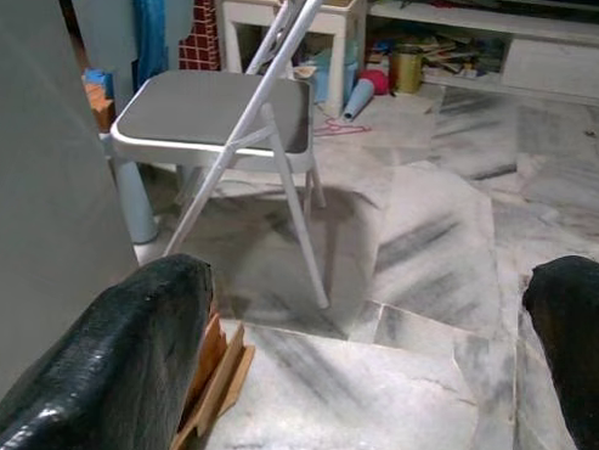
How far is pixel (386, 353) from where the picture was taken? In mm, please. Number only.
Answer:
1027
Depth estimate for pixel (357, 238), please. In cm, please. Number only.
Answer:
133.0
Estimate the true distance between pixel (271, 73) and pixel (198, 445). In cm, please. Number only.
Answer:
64.9
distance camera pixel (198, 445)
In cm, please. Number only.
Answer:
86.4
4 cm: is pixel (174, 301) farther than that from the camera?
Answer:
yes
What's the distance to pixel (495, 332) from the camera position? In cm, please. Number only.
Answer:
107.7
